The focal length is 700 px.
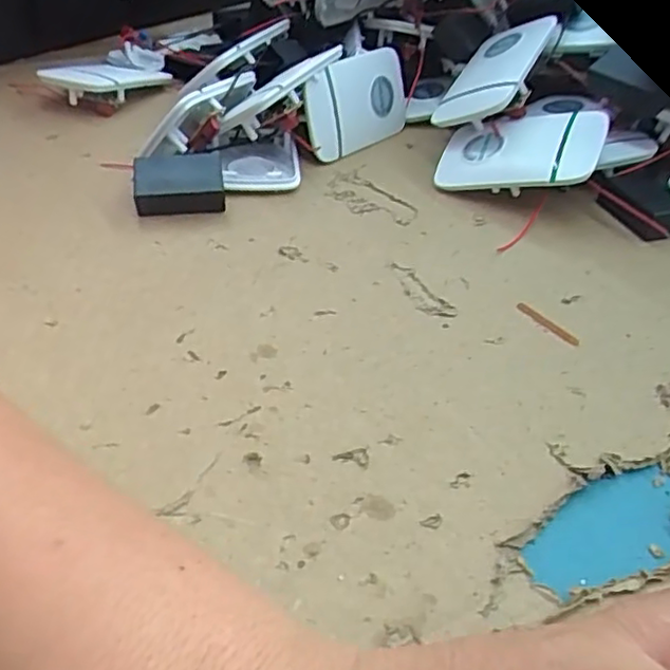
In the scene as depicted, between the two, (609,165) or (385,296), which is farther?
(609,165)

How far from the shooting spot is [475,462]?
258 mm

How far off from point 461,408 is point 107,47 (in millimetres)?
486

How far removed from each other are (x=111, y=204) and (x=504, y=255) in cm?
22.4

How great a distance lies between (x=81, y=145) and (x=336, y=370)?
269 mm

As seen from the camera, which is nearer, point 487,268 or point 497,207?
point 487,268

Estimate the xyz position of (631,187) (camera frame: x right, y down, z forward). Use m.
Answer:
(0.176, -0.087, 0.414)

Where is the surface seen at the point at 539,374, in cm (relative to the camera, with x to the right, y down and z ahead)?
(8.6, 1.7, 29.5)

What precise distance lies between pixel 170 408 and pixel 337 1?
32.7cm

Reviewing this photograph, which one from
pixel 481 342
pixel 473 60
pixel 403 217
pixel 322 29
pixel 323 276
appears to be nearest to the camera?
pixel 481 342

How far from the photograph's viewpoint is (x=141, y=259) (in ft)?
1.168

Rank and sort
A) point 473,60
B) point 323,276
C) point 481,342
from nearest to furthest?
point 481,342, point 323,276, point 473,60

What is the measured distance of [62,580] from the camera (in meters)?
0.131

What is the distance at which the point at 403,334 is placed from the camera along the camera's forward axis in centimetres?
31.6

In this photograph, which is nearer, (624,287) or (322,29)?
(624,287)

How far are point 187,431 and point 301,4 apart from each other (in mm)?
379

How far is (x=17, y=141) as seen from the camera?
0.462 metres

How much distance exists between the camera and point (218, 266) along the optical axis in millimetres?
354

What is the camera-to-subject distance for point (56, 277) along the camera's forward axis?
13.32 inches

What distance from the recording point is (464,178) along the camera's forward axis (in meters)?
0.411

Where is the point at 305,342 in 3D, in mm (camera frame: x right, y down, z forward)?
(-13, 3, 307)

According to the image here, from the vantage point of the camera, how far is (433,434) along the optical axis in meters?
0.268

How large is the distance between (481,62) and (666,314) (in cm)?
20.3
